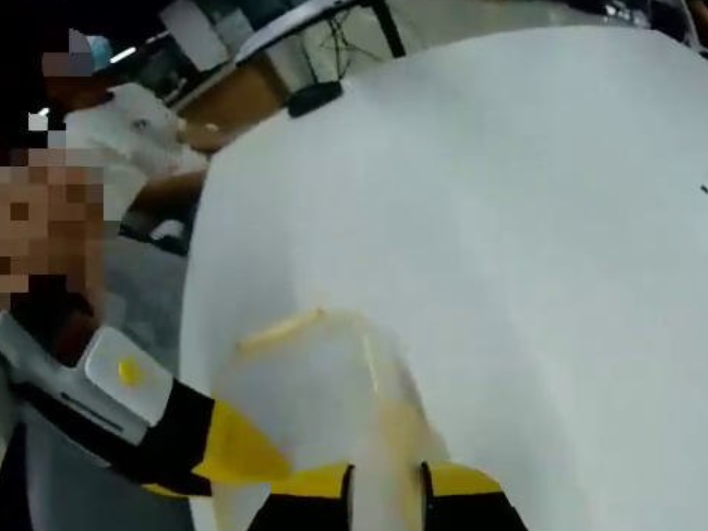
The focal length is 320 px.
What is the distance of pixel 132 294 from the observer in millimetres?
332

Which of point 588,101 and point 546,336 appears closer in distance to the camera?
point 546,336

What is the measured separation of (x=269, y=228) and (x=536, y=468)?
1.102 feet

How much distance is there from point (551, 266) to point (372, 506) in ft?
0.691

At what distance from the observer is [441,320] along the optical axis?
0.215 meters

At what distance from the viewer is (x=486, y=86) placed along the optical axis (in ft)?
1.176

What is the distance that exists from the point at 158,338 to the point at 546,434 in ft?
1.325

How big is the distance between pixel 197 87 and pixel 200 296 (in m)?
1.811

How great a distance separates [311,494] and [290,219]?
0.298m

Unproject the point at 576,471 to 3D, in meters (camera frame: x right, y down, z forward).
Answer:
(0.131, 0.118, 0.124)

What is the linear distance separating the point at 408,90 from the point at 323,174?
0.639 ft

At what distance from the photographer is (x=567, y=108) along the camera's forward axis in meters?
0.285

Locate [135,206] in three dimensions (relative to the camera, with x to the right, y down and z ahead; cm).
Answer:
(-57.6, -17.9, 69.0)

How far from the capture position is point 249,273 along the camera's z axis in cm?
32.5

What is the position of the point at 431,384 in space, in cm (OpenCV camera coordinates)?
(5.0, 7.8, 19.3)

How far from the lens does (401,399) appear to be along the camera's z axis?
0.196 metres

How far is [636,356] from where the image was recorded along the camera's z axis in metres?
0.141

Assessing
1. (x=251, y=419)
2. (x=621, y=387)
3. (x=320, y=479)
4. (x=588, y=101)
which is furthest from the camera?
(x=588, y=101)

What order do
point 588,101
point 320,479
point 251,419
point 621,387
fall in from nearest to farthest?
point 320,479
point 621,387
point 251,419
point 588,101

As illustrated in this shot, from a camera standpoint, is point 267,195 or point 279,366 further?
point 267,195

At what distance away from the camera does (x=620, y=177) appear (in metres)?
0.213

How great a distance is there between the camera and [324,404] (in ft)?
0.707

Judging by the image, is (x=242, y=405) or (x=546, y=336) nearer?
(x=546, y=336)
